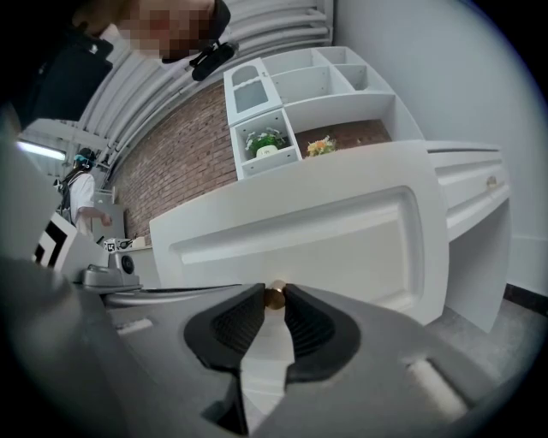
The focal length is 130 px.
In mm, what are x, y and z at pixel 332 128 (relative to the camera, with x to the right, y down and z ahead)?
(413, -653, 777)

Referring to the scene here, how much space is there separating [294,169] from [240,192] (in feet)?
0.182

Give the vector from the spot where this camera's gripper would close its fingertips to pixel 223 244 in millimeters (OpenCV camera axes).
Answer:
(-48, -27, 24)

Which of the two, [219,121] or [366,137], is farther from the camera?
[219,121]

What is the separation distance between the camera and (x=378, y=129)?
0.708 metres

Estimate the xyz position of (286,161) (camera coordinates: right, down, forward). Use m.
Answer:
(0.056, -0.292, 0.618)

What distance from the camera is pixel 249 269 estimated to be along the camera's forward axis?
4.76 inches

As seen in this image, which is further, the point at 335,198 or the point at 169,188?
the point at 169,188

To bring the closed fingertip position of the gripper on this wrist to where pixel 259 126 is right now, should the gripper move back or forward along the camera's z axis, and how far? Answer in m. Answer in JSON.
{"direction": "forward", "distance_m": 0.508}

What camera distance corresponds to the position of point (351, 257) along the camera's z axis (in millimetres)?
104

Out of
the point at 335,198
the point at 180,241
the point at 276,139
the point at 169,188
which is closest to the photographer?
the point at 335,198

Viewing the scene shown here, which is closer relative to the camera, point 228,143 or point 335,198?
point 335,198

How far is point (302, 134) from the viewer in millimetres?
816

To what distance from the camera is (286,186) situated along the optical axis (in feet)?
0.370

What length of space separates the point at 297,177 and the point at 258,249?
0.076m

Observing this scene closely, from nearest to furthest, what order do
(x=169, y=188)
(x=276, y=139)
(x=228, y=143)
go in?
(x=276, y=139), (x=228, y=143), (x=169, y=188)

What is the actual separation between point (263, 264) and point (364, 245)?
0.095 meters

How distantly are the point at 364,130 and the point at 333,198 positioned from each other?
1.080 metres

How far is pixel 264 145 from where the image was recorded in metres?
0.604

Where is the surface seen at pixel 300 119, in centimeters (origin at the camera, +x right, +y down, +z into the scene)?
(15.1, -58.9, 64.4)

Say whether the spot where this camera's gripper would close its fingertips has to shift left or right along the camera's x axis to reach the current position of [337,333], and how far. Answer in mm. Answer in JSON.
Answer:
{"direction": "right", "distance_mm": 34}

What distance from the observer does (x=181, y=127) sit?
109.1 centimetres

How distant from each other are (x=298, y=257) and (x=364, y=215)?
0.072m

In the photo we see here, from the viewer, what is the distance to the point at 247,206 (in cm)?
12.0

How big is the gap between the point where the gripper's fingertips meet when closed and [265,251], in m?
0.026

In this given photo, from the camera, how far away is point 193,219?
13.2cm

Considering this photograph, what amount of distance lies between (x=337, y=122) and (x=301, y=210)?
0.956 metres
